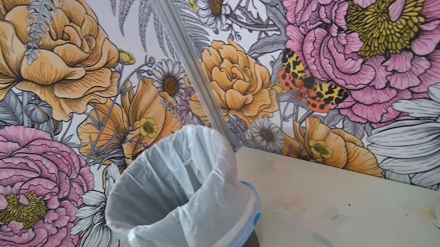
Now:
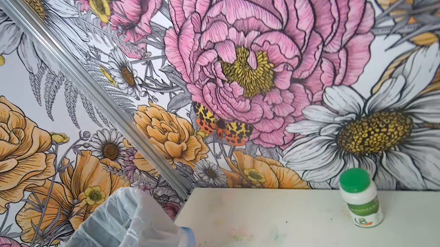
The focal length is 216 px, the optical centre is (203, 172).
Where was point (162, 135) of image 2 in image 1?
[228, 81]
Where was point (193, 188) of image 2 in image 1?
[239, 146]
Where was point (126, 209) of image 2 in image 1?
[191, 148]
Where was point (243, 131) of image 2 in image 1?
[333, 96]
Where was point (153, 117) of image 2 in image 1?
[226, 57]
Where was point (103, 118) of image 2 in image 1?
[170, 47]
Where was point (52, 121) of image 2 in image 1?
[122, 36]
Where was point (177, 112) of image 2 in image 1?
[259, 58]
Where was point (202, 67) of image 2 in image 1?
[320, 6]
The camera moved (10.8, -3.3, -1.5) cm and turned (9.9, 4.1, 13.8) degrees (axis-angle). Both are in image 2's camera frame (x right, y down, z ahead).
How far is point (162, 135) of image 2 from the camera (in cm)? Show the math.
In image 1: (228, 81)
Lens distortion: small, but non-square pixels can throw off triangulation
Estimated depth ≈ 68.3 cm
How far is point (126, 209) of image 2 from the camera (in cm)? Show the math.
In image 1: (191, 148)
Lens distortion: small
Without the rotation = (191, 148) rotated by (-9.9, -4.1, -13.8) degrees = (175, 190)
Parallax in x = 175 − 126 = 49 px
Pixels from centre = 175 − 203 = -28 px
Depth = (focal length × move right − pixels from centre × move ahead) / parallax = (216 × 10.8 − (-28) × (-1.5)) / 49 = (2332.8 − 42) / 49 = 2290.8 / 49 = 46.8 cm
